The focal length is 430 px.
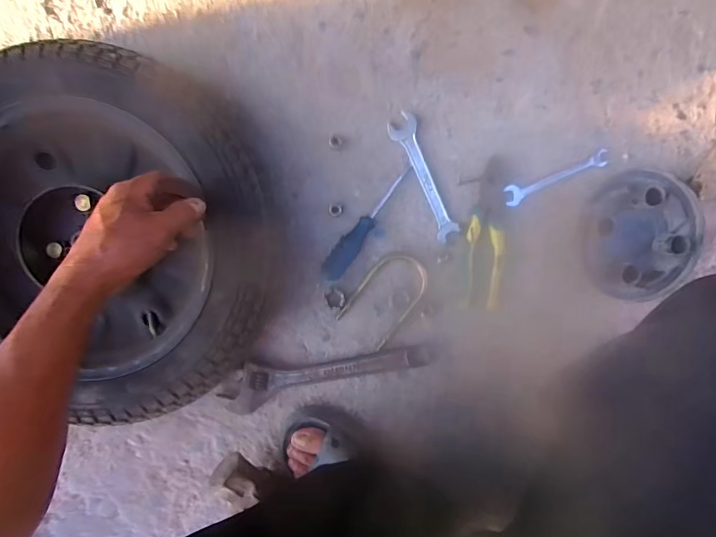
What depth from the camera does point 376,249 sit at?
0.57 metres

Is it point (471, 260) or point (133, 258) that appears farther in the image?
point (471, 260)

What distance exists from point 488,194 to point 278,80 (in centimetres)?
30.5

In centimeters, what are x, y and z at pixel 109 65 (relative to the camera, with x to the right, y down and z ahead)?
(-26.9, -22.0, 50.5)

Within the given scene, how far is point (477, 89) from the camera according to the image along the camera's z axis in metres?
0.56

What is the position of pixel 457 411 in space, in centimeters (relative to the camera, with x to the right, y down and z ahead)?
(14.3, 20.5, 59.5)

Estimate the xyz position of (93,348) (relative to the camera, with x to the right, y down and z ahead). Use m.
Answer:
(-0.325, 0.101, 0.553)

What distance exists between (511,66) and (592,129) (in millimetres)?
132

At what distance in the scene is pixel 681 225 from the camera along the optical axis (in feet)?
1.74

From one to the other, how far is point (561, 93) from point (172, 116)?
18.42 inches

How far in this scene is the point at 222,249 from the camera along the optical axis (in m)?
0.52

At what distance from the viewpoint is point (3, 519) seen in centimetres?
29.1

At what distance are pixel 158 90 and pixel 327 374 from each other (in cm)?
39.4

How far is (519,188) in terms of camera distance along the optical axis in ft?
1.81

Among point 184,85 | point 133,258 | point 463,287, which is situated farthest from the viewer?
point 463,287

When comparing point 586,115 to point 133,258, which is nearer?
point 133,258

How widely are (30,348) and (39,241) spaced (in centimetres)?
26.3

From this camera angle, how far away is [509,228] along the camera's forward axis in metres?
0.55

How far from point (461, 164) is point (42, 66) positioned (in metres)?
0.49

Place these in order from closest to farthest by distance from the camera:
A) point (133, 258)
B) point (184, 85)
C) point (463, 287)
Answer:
point (133, 258) < point (184, 85) < point (463, 287)

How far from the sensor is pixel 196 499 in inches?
24.53

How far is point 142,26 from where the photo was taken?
1.917 ft

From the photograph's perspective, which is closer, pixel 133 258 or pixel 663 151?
pixel 133 258
